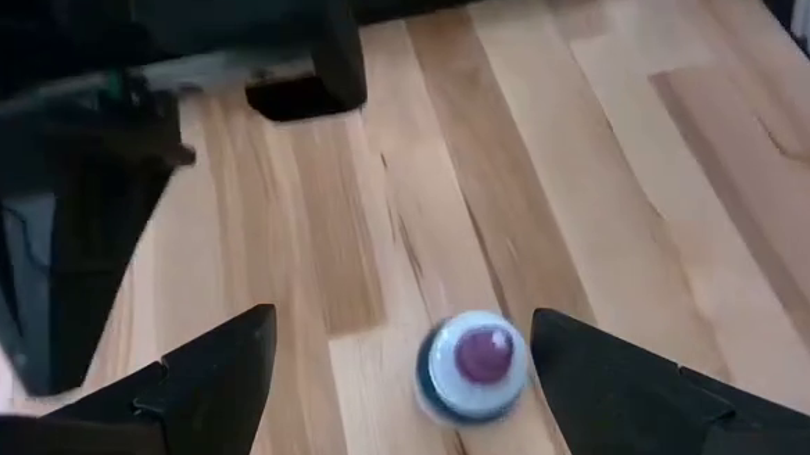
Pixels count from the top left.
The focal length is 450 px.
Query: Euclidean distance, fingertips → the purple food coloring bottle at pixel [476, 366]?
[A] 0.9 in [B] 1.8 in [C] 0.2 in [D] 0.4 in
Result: [A] 0.9 in
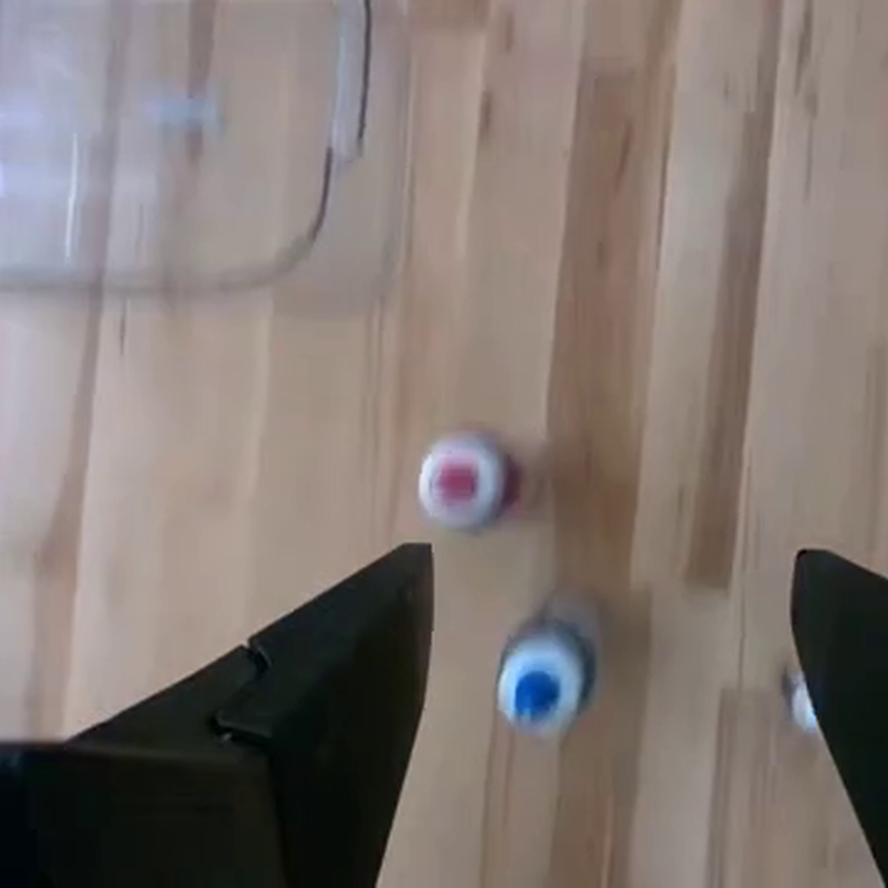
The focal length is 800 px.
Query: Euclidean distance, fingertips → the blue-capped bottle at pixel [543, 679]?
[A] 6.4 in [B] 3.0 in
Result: [A] 6.4 in
